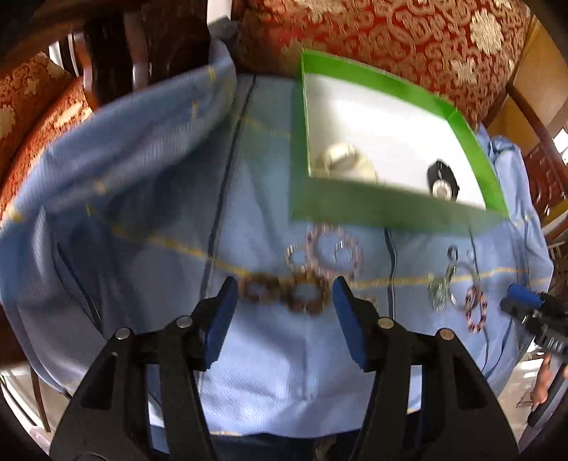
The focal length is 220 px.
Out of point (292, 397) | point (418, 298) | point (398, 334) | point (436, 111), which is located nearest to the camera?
point (398, 334)

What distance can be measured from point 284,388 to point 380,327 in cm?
11.0

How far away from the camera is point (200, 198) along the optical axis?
0.592 ft

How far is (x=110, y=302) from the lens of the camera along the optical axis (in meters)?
0.131

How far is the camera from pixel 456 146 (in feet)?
0.830

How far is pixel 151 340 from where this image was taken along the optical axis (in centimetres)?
6.5

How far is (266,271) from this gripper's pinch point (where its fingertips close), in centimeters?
4.1

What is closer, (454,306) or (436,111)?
(454,306)

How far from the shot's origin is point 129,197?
16.6cm

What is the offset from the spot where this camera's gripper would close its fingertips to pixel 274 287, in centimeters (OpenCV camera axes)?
(-0.6, 1.1, 3.6)

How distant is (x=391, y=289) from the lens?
0.589ft

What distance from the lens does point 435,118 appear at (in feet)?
0.862

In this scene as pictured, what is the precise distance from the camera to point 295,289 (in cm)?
16.9

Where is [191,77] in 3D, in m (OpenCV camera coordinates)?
(-0.062, -0.103, 0.112)

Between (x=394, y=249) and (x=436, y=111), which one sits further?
(x=436, y=111)

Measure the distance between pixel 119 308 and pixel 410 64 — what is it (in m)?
0.435

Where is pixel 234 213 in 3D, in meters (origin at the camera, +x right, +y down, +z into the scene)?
(-0.041, -0.013, 0.182)

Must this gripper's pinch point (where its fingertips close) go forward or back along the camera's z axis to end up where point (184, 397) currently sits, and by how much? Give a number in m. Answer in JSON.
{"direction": "back", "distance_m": 0.088}

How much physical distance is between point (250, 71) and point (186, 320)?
328 mm

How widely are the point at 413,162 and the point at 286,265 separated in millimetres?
216

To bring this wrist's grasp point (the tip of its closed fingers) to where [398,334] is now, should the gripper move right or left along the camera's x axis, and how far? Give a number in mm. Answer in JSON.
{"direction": "right", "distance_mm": 43}

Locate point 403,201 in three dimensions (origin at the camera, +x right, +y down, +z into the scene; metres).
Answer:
(0.092, -0.021, 0.149)

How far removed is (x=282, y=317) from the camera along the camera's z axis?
15.8 cm

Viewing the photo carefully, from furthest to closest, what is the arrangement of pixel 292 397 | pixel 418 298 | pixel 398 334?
pixel 418 298 → pixel 292 397 → pixel 398 334

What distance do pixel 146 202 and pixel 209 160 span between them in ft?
0.234

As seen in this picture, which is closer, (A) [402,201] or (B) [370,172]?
(A) [402,201]

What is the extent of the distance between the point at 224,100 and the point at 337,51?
178 millimetres
